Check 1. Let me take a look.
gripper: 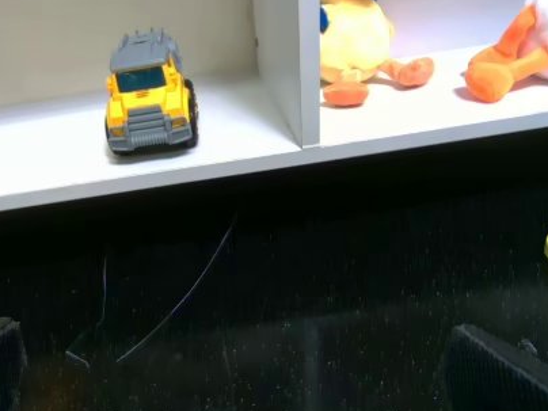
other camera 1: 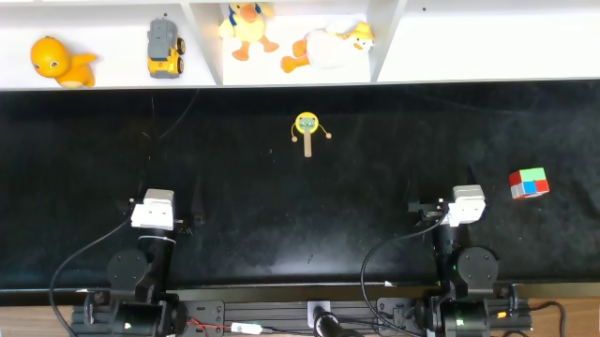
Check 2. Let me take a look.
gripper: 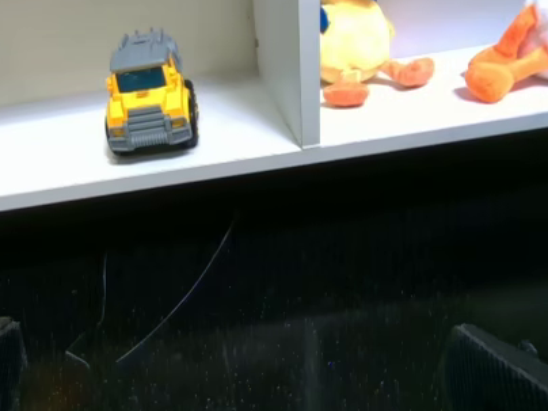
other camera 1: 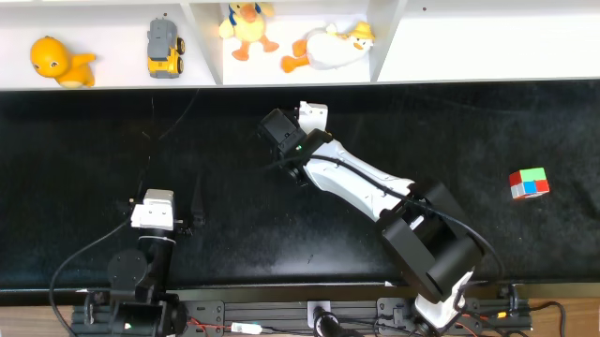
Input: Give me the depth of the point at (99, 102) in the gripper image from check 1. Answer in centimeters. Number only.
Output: 41.1
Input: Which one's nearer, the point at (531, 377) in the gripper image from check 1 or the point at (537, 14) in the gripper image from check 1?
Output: point at (531, 377) in the gripper image from check 1
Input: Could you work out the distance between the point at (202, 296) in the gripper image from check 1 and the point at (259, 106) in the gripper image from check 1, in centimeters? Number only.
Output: 16.5
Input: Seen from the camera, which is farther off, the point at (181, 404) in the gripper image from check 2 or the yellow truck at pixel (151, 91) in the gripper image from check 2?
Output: yellow truck at pixel (151, 91) in the gripper image from check 2
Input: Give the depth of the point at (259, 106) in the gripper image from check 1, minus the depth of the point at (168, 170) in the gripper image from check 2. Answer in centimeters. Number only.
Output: 8.3
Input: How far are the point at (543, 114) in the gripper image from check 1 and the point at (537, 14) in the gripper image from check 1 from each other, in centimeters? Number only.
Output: 7.6
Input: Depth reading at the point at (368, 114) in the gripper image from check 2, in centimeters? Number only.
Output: 34.6
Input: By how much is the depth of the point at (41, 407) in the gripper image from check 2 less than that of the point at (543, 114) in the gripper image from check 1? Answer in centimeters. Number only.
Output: 8.0
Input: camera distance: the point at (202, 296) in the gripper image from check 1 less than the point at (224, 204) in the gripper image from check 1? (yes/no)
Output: Yes.
